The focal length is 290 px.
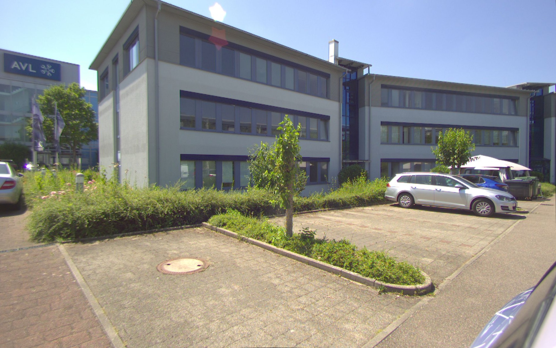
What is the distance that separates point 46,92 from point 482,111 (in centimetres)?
4645

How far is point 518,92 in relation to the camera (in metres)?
30.0

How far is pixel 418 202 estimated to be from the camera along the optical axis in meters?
11.6

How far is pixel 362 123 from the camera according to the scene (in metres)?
25.6

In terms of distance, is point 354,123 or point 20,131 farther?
point 20,131

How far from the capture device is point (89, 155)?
138ft

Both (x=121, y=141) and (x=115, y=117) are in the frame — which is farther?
(x=115, y=117)

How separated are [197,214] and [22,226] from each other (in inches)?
149

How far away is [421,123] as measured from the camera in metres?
26.7

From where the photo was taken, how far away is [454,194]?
1068cm

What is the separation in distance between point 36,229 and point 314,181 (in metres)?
18.1

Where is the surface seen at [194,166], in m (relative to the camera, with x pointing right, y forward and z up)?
(-4.36, 15.65, 0.25)

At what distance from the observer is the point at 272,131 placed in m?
19.4

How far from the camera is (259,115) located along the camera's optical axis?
18.6m

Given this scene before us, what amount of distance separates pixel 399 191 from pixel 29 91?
4799cm

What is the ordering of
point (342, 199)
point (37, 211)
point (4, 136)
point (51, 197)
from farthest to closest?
point (4, 136) > point (342, 199) > point (51, 197) > point (37, 211)

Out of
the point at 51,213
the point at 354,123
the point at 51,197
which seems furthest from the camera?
the point at 354,123

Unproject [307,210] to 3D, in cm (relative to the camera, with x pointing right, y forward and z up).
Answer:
(110, 970, -129)

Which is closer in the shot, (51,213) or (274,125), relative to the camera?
(51,213)

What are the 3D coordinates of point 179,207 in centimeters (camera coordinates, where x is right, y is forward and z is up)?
(-227, 691, -85)

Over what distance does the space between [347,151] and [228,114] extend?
12.4 metres

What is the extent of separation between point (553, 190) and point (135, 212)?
89.4 ft

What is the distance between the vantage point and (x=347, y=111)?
2525 centimetres
